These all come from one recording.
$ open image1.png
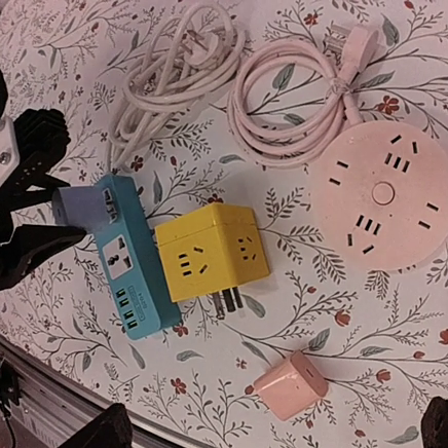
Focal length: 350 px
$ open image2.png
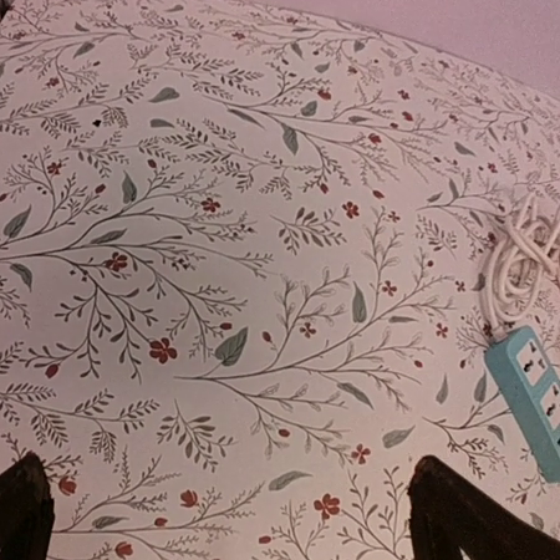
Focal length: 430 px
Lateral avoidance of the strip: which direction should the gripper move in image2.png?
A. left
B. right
A.
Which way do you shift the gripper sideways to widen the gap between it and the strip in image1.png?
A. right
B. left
A.
